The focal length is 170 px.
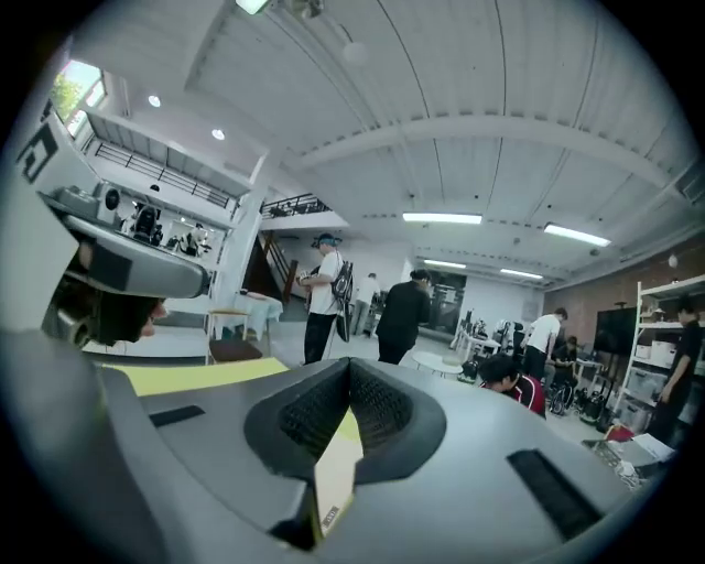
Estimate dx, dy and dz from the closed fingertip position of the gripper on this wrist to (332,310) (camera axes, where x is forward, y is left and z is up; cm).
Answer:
(157.6, 19.5, -27.7)

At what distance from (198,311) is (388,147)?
274.8cm

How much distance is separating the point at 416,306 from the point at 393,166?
1941 mm

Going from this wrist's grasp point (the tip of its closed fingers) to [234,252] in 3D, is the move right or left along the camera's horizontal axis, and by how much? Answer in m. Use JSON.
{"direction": "left", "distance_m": 1.424}

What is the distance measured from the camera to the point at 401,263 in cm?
460.1

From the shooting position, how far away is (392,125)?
1.407 metres

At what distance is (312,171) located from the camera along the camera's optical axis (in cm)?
254.7

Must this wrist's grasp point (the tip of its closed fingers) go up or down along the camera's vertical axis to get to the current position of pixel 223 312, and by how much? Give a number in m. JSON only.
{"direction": "down", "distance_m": 0.242}

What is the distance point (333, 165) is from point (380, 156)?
2.640 feet

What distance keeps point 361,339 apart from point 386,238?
3.024 meters

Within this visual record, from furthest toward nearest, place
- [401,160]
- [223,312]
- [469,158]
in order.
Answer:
[401,160] > [469,158] > [223,312]

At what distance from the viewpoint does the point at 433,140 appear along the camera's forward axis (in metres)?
1.444

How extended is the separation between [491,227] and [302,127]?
142.35 inches

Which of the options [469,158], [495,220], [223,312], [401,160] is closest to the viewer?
[223,312]

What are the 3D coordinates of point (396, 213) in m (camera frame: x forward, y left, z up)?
(3.337, -0.942, 1.382)

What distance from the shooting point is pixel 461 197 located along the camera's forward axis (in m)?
2.213

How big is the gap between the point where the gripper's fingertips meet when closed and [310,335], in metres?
1.747

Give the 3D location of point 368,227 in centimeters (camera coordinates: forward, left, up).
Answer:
(446.7, -46.3, 140.1)

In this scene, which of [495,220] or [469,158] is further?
[495,220]

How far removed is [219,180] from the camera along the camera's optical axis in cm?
130.6

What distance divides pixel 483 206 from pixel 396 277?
9.225 ft

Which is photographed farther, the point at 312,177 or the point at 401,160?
the point at 312,177

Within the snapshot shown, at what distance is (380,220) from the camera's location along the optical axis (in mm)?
3881

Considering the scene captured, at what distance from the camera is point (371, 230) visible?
4648 millimetres

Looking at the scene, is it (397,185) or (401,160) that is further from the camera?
(397,185)

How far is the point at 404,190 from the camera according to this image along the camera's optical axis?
2.519m

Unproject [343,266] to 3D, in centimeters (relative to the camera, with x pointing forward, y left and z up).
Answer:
(174.3, 9.1, 12.8)
